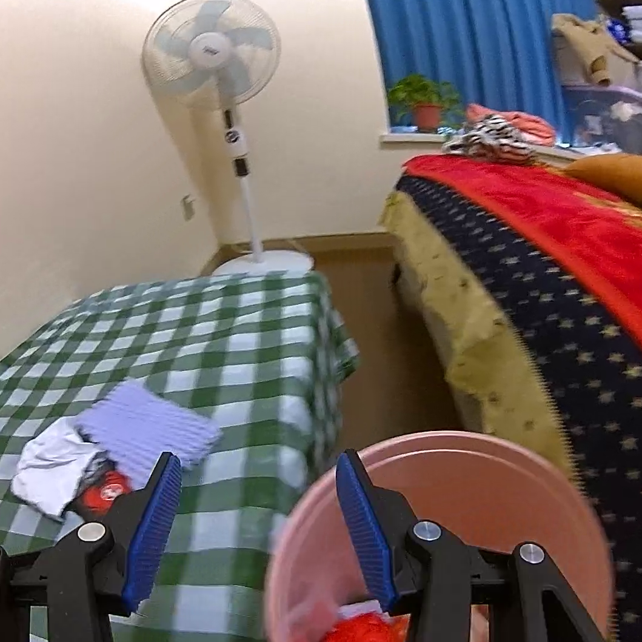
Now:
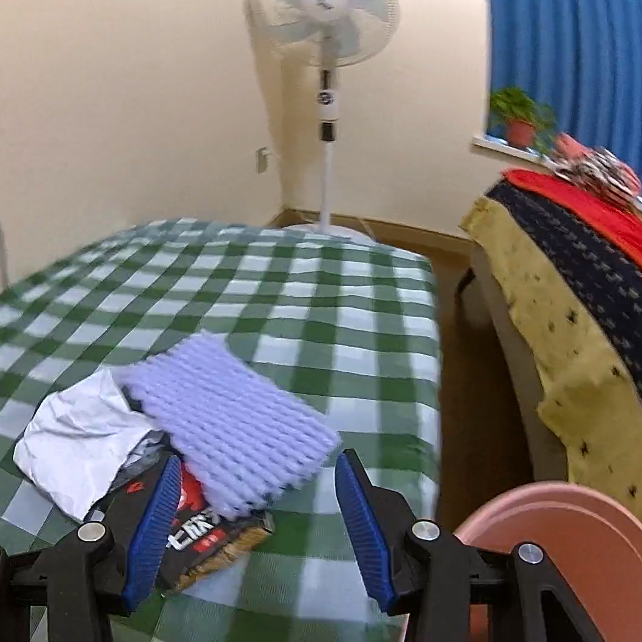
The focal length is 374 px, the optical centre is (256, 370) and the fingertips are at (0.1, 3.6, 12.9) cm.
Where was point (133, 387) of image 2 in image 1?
[82, 426]
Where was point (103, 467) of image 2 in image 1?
[69, 482]
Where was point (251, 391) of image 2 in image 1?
[160, 412]
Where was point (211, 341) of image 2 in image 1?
[135, 384]
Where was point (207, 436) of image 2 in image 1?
[129, 447]
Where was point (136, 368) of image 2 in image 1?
[84, 413]
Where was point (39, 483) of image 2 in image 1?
[30, 501]
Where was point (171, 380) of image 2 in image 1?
[107, 416]
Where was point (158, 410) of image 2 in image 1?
[99, 437]
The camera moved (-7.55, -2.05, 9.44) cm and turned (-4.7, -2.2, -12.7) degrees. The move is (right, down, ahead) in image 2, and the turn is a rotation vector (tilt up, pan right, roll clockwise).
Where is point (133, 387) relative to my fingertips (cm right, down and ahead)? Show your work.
Same point in image 1: (82, 426)
Lens distortion: too large to triangulate
Depth by eye: about 23.8 cm
Right of the camera: about -8.2 cm
Down from the camera: about 1.1 cm
Offset = (right, down, depth) - fingertips = (-8.2, 1.1, 23.8) - (0.1, 3.6, 12.9) = (-8.3, -2.5, 10.9) cm
Would the fingertips close on that exact spot? no
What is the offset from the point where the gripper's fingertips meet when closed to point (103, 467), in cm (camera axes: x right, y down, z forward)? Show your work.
Same point in image 1: (69, 482)
Lens distortion: too large to triangulate
Depth by eye: about 19.9 cm
Right of the camera: about -8.9 cm
Down from the camera: about 5.6 cm
Offset = (right, down, depth) - fingertips = (-8.9, 5.6, 19.9) - (0.1, 3.6, 12.9) = (-9.0, 2.0, 7.0) cm
Would the fingertips close on that exact spot? no
